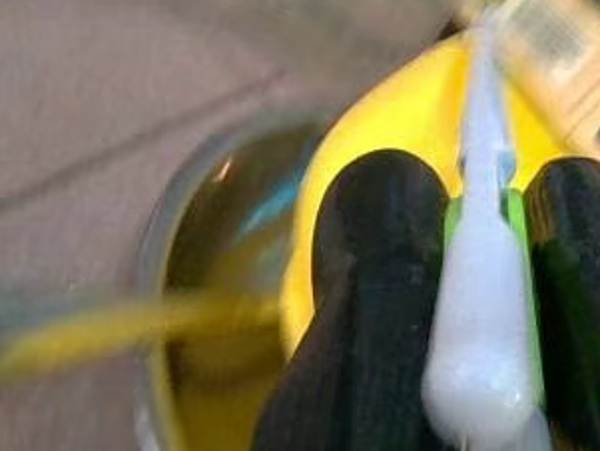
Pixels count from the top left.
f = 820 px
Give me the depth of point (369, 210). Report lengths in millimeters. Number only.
86
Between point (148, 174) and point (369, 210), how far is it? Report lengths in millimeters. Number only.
137
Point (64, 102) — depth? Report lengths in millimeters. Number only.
216
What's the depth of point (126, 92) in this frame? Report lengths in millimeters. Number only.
229
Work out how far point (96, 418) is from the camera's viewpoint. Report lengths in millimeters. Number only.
172
